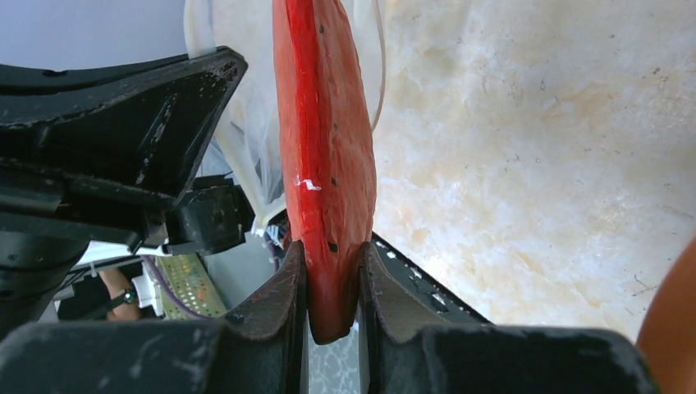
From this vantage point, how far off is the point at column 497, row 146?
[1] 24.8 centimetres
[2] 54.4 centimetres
[1] 24.8 centimetres
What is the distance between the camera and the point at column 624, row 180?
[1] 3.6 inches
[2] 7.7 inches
[2] 7.7 inches
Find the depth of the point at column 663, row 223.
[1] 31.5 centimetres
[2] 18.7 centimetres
[2] 18.7 centimetres
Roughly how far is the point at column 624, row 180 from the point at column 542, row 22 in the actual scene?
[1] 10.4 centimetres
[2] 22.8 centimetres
[1] 10.4 centimetres
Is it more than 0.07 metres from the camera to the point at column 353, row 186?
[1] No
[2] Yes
[2] Yes
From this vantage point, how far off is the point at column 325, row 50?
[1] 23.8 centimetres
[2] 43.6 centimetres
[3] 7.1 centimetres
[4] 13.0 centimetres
[4] 13.0 centimetres
